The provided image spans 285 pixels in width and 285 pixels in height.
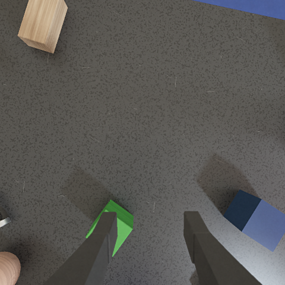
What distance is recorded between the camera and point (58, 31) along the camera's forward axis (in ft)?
0.676

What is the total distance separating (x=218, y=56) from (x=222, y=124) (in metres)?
0.086

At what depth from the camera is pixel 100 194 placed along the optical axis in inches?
8.28

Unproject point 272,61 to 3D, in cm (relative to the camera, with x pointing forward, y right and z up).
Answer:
(21.8, 16.3, 10.2)

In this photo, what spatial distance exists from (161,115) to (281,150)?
0.515 feet

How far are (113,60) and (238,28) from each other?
6.33 inches

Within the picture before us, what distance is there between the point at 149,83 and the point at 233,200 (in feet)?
0.577

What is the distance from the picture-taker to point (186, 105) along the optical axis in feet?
0.703

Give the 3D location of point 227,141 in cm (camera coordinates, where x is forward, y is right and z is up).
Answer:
(21.5, 10.5, 0.1)

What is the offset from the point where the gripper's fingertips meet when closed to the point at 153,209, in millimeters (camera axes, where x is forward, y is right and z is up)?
(105, 8, -31)

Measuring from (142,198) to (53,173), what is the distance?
11.0 cm

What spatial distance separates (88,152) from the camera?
0.211 m

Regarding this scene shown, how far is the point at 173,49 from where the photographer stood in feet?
0.705

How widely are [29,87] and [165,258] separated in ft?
0.853

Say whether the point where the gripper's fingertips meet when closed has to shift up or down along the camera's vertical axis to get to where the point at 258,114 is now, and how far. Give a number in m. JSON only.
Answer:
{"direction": "up", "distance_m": 0.084}

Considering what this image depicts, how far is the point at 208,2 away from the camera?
110.1cm

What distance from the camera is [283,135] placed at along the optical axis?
217 mm

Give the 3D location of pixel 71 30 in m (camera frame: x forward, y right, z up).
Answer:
(0.212, -0.085, 0.134)

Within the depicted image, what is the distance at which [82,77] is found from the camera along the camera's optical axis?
212 mm

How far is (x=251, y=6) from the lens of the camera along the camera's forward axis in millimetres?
1108
